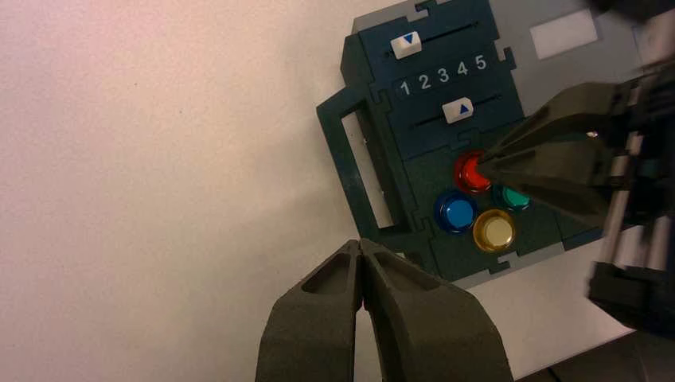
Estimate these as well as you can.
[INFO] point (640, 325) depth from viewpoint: 12.8 centimeters
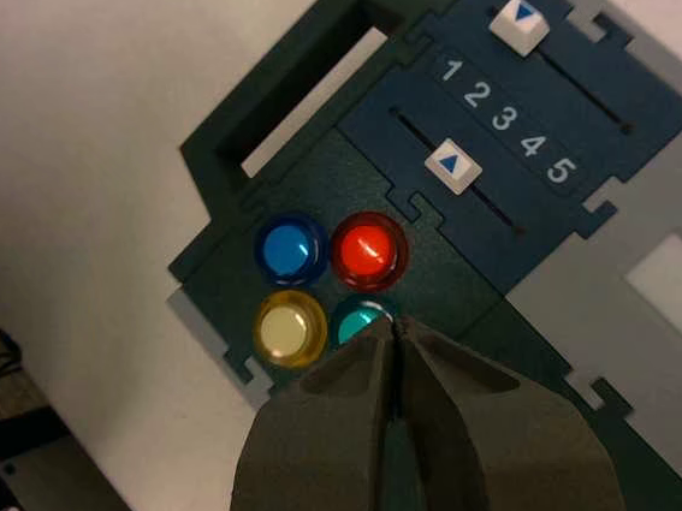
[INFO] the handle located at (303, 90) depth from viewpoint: 24.0 centimeters
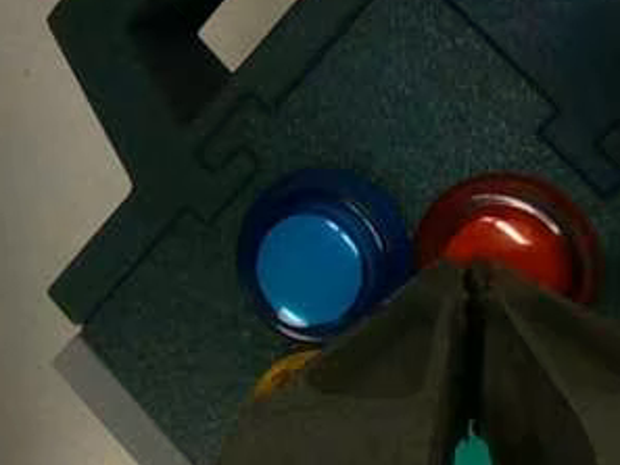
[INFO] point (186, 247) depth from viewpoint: 17.4 centimeters
